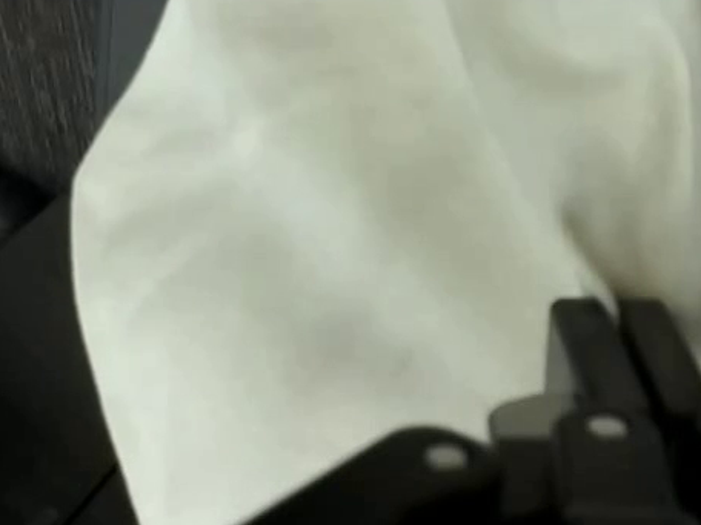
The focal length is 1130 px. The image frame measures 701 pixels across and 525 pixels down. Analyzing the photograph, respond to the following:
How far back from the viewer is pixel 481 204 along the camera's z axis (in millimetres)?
183

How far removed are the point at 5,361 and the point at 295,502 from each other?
2.31 meters

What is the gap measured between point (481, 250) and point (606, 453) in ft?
0.22

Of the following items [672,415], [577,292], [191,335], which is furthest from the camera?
[191,335]

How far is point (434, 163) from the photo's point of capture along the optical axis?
0.19 meters

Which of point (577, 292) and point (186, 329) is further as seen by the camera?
point (186, 329)

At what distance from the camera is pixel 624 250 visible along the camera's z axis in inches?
6.66

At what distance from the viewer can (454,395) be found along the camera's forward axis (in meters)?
0.18

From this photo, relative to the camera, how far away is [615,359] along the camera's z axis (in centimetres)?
14.4

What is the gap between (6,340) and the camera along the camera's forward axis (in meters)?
2.35

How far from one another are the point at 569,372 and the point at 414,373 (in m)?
0.04

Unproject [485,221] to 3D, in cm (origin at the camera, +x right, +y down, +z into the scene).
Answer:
(2.2, -0.7, 18.3)

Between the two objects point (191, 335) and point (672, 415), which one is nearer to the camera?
point (672, 415)

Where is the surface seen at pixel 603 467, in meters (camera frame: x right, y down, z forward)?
(0.027, 0.022, 0.117)

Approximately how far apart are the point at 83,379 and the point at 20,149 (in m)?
0.66

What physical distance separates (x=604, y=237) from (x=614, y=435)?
0.05 metres

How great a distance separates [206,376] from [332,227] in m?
0.03

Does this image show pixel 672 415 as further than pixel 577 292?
No

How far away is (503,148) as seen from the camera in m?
0.18

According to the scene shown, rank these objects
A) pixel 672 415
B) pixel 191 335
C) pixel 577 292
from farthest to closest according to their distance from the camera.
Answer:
pixel 191 335, pixel 577 292, pixel 672 415

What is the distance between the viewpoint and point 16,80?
250.6 cm

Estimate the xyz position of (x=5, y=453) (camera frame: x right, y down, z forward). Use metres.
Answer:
(-0.650, 0.362, 2.173)

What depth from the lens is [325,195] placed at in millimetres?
192
